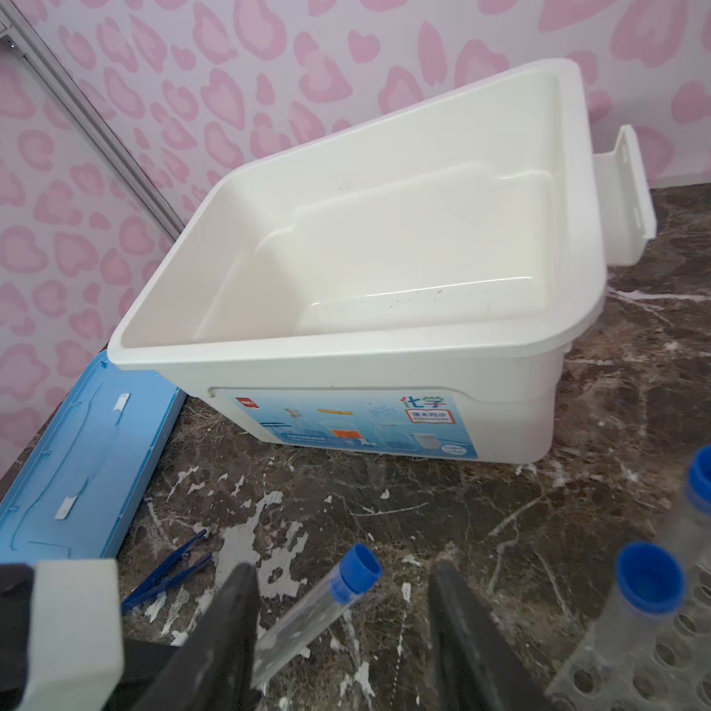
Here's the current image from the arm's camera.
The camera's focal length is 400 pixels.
- Which half of the frame is the worse place to drop a tool that must not touch the blue lid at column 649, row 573, right or left?
- Right
- To put the blue lid dead centre, is aiming the camera a bit more to the left the correct fix?
- No
